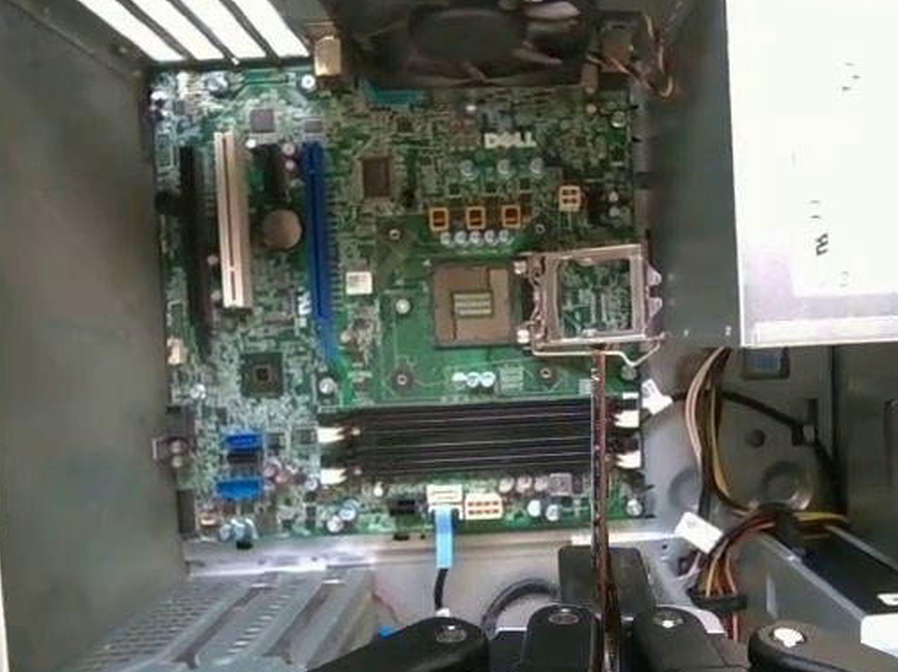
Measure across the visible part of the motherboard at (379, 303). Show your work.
Real size ≈ 24.7 cm
Edges: (168, 308), (650, 298)
Size in pixels = √((650 − 168)² + (308 − 298)²) = 482 px
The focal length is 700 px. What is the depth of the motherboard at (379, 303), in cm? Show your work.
Depth = focal length × real size / size in pixels = 700 × 24.7 / 482 = 35.9 cm
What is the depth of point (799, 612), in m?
0.286
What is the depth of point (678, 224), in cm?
31.0
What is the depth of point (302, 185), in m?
0.358
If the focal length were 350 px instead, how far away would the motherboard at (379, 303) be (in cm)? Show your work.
Depth = focal length × real size / size in pixels = 350 × 24.7 / 482 = 17.9 cm
